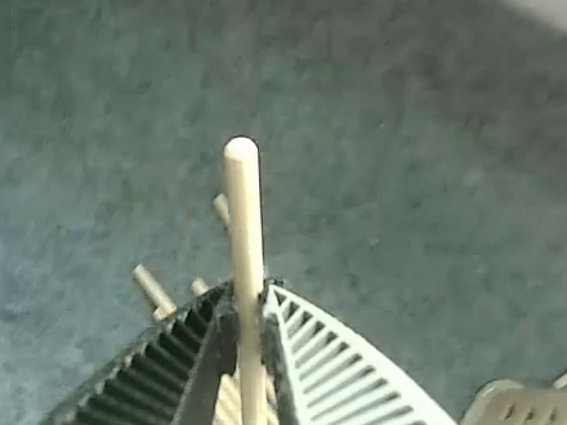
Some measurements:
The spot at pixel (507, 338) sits 33.4 centimetres from the camera.
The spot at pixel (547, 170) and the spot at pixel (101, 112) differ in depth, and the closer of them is the spot at pixel (101, 112).
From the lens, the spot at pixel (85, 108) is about 31.0 centimetres away.
